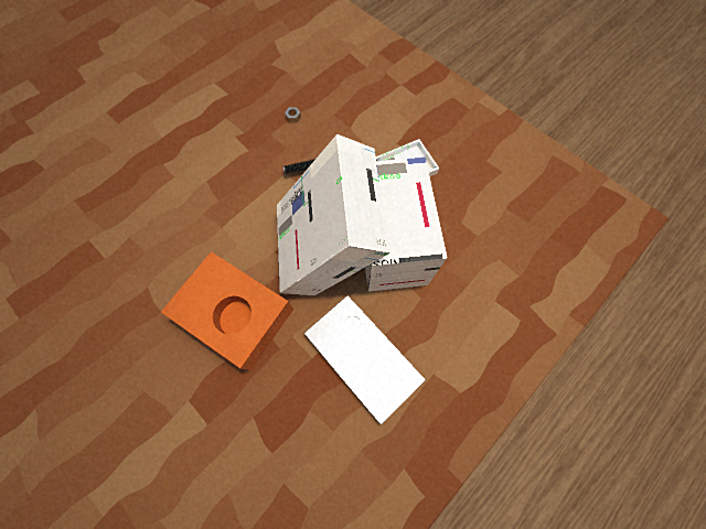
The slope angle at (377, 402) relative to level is 0°.
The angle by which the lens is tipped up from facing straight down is 20°.
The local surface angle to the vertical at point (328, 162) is 35°.
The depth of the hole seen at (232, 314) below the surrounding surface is 18 mm.
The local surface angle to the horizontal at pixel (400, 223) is 0°.
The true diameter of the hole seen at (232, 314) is 34 mm.
